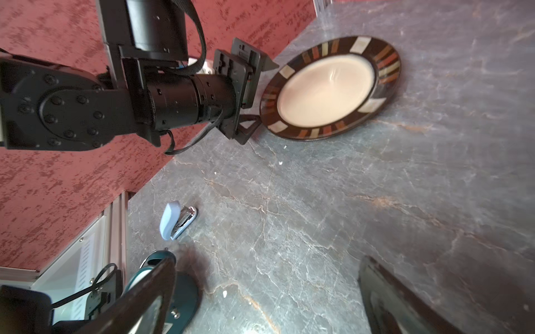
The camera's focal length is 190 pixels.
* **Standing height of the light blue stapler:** 0.046 meters
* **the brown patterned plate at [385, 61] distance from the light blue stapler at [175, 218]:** 0.389 meters
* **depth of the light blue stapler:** 0.299 meters
